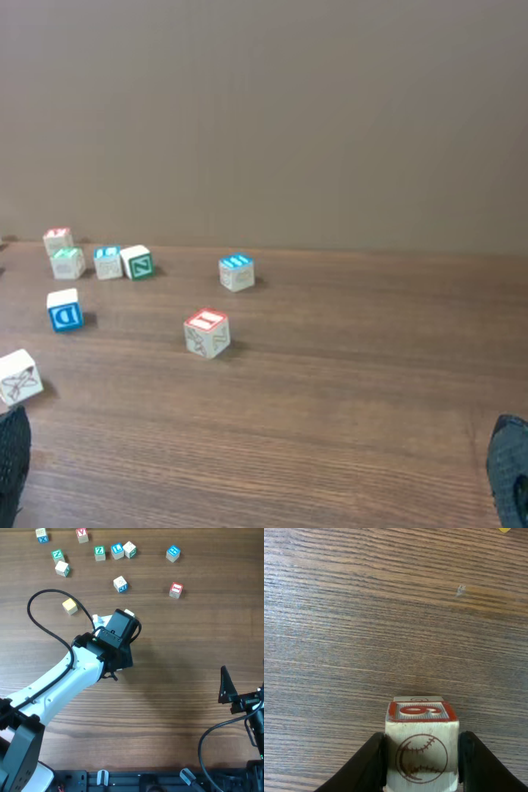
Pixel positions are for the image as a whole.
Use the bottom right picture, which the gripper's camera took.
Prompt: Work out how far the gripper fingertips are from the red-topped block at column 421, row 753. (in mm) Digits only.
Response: 4

